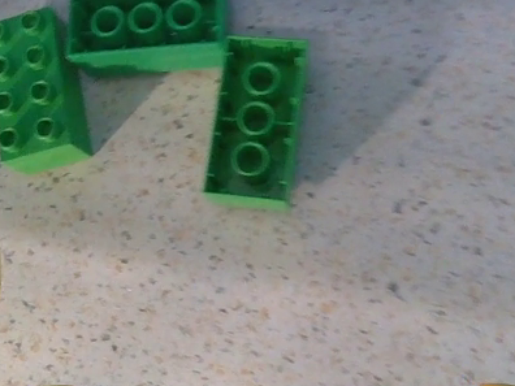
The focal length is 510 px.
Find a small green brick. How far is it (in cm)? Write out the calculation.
Position in the image: (158, 24)
Edges: (70, 33), (225, 19)
Size in pixels = sqrt((225 - 70)**2 + (33 - 19)**2) = 156 px
Actual size ~ 6.5 cm
Distance = focal length * actual size / size in pixels = 510 * 6.5 / 156 = 21.2 cm
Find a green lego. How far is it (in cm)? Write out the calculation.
Position in the image: (42, 133)
Edges: (20, 15), (49, 168)
Size in pixels = sqrt((49 - 20)**2 + (168 - 15)**2) = 156 px
Actual size ~ 6.4 cm
Distance = focal length * actual size / size in pixels = 510 * 6.4 / 156 = 20.9 cm
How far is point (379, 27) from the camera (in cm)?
21.4
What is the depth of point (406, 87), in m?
0.208
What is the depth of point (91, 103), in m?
0.224
